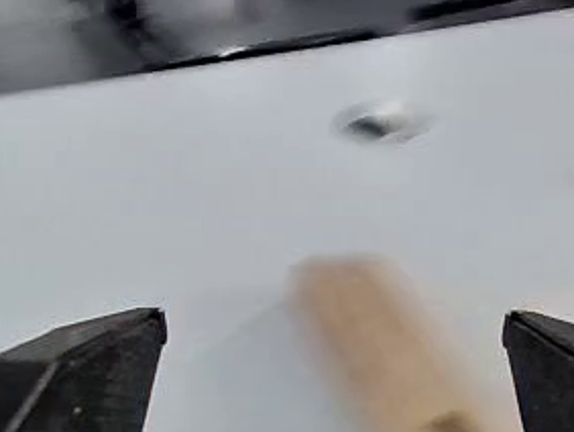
the spot at pixel x=412, y=337 depth from viewpoint (metres): 0.227
the spot at pixel x=53, y=367 depth (metres): 0.071
the spot at pixel x=375, y=141 observed depth (metres): 0.384
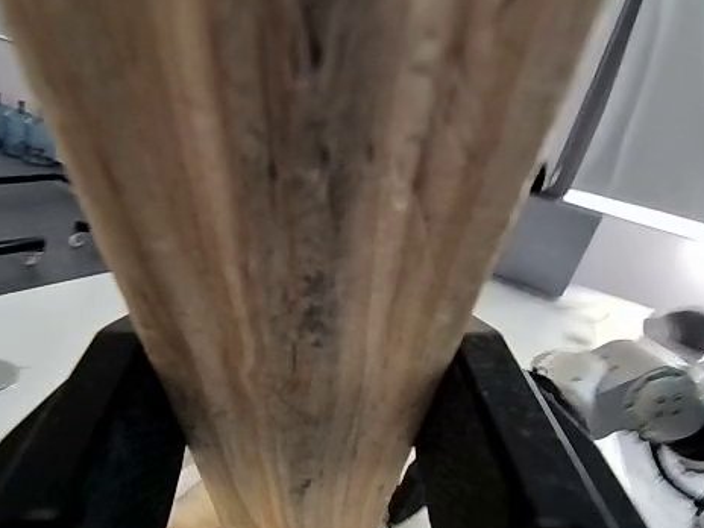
the spot at pixel x=496, y=378 depth from viewpoint (metres): 0.065
the spot at pixel x=325, y=337 depth (metres): 0.057
the spot at pixel x=257, y=38 observed depth (metres): 0.037
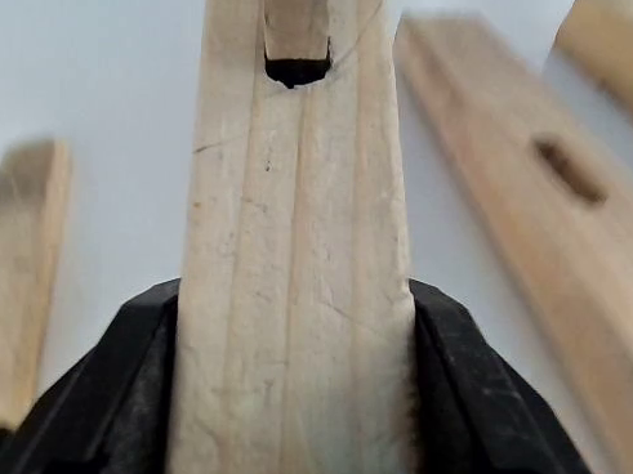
the spot at pixel x=329, y=249 depth from viewpoint (metres): 0.076
the spot at pixel x=441, y=320 depth (metres): 0.070
the spot at pixel x=13, y=197 observed depth (metres): 0.146
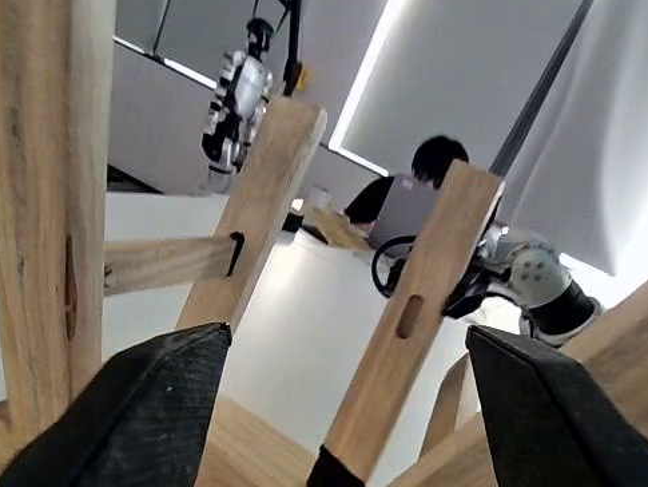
the spot at pixel x=499, y=430 depth from viewpoint (metres): 0.074
the spot at pixel x=573, y=343 depth (metres): 0.099
the spot at pixel x=453, y=277 observed depth (metres): 0.253
